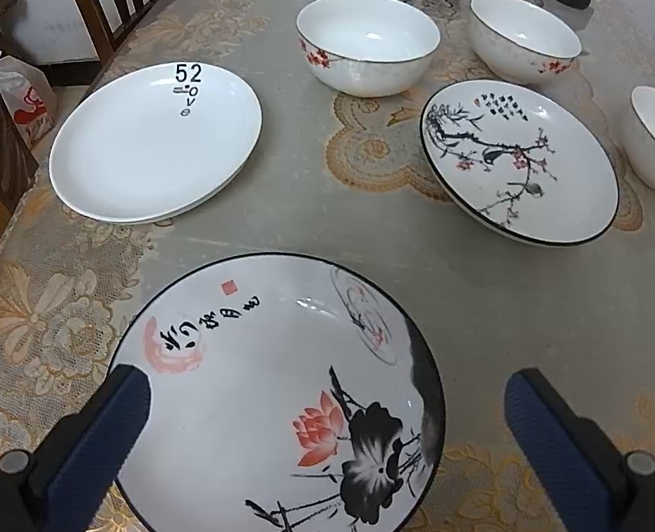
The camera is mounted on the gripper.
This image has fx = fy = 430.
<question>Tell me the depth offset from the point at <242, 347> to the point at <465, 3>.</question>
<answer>248 mm.</answer>
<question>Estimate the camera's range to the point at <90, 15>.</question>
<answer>715 mm.</answer>
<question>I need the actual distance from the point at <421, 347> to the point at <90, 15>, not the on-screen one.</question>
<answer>946 mm.</answer>
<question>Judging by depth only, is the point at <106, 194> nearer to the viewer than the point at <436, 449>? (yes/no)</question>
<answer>No.</answer>
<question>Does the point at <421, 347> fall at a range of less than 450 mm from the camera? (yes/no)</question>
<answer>Yes.</answer>
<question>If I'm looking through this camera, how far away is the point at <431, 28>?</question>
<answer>338 mm.</answer>
